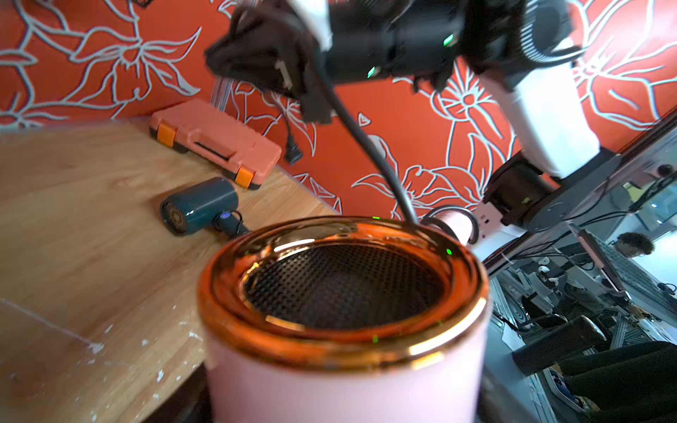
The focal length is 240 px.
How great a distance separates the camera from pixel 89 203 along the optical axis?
1.241ft

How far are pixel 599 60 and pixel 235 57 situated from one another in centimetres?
74.9

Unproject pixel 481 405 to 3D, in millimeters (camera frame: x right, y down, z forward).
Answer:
(36, 49, 62)

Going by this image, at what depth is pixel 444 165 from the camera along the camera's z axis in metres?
0.695

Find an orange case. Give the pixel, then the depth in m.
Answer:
[216, 142], 0.578 m

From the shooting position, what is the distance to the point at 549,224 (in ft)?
1.181

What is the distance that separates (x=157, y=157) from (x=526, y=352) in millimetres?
1108

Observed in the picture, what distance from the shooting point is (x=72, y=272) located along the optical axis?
1.017 ft

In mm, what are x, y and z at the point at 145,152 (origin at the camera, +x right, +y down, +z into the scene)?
(-424, -106, 509)

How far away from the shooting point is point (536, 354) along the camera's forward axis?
0.698m

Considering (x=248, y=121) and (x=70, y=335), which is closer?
(x=70, y=335)

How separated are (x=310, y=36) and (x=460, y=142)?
594 millimetres

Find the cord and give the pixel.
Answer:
(370,150)

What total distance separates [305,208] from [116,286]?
0.424 m

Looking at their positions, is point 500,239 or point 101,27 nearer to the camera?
point 500,239

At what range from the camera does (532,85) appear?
8.49 inches

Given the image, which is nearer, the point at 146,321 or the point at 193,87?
the point at 146,321

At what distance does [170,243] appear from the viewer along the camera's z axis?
0.406 meters

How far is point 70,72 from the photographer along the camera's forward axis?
0.435m
